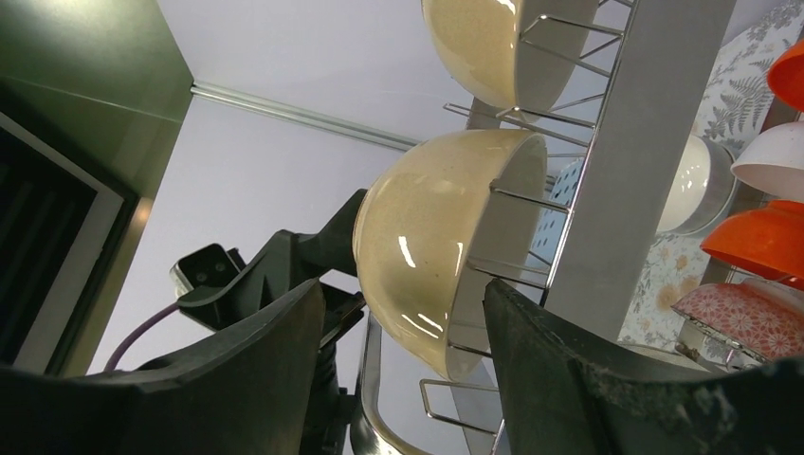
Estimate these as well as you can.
<question>Estimate how far the white bowl seen at <769, 166> sits to the left or right of the gripper tips. In mm, please. No need to be exact.</question>
<answer>Right by 295 millimetres</answer>
